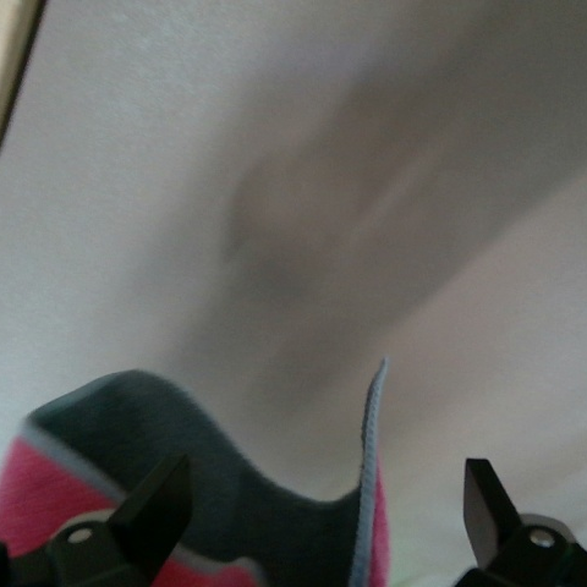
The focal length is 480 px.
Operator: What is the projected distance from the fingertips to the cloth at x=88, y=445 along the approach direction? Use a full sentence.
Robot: Only counting the approach direction, the cloth at x=88, y=445 is forward of the fingertip plane by 2.2 cm.
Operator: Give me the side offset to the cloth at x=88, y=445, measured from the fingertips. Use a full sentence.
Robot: To line the gripper up with the cloth at x=88, y=445, it needs to move 9.7 cm left.
